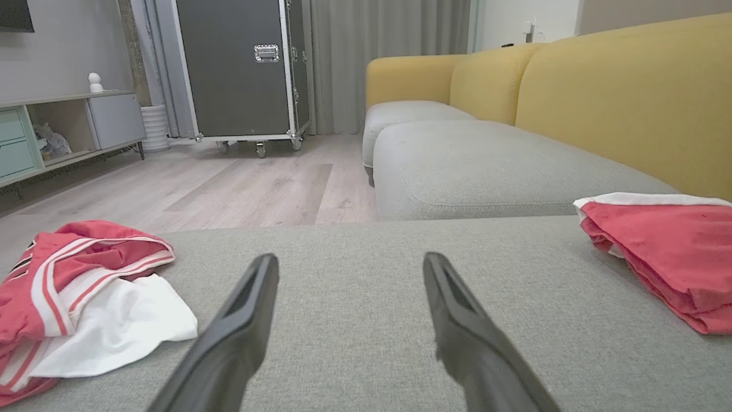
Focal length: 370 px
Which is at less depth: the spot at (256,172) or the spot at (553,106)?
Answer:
the spot at (553,106)
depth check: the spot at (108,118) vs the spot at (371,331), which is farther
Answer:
the spot at (108,118)
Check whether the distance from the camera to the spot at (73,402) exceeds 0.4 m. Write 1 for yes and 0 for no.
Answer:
0
